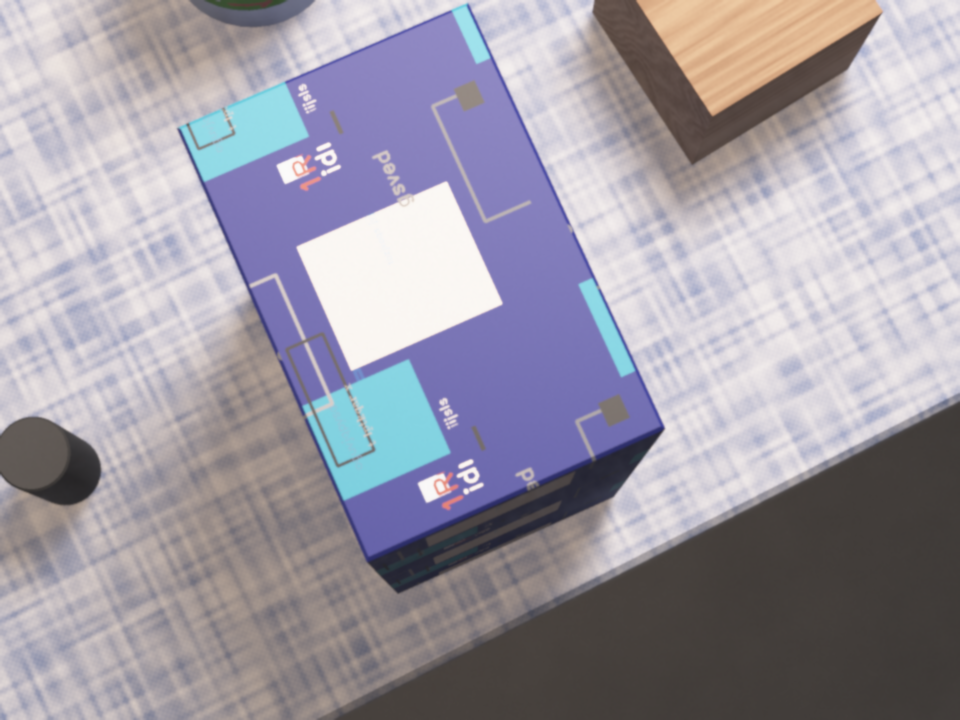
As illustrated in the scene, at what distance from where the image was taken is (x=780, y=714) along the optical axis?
1.26 m

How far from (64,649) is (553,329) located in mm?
209

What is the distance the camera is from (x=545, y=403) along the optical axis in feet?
1.33

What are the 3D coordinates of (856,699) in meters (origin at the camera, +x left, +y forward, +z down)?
(-0.225, 1.259, 0.203)

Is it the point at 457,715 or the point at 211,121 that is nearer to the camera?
the point at 211,121

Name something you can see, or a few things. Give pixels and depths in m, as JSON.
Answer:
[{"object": "box", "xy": [426, 298], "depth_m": 0.407}]

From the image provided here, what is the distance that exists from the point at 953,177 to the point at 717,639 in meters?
0.72

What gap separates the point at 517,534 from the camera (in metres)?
0.53

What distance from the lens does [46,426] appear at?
20.39 inches

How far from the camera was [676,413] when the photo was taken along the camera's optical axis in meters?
0.56

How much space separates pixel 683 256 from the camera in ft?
1.87

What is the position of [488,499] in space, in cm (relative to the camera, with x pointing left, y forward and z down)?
(-0.2, 40.2, 2.7)

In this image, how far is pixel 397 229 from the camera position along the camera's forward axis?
0.41 metres

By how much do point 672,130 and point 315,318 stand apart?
19.2 cm

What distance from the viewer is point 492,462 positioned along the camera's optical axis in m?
0.40

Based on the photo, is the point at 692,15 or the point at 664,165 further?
the point at 664,165

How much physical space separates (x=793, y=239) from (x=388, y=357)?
0.645 ft

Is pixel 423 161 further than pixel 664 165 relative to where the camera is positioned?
No
